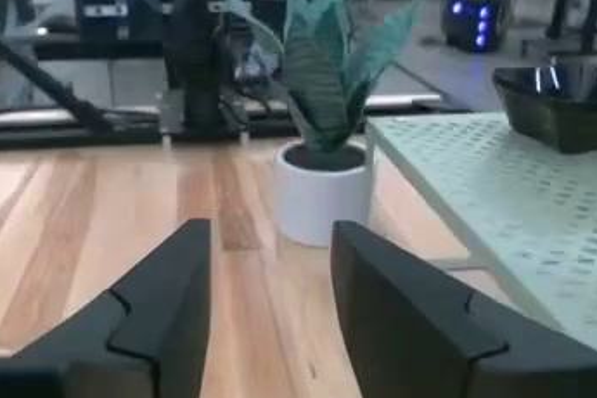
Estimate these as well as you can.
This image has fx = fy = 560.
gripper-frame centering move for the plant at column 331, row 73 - Right 0.08 metres, down 0.05 metres.
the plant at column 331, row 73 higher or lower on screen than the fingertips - Higher.
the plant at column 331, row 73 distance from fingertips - 0.36 metres.
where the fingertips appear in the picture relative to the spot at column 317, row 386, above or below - Above.
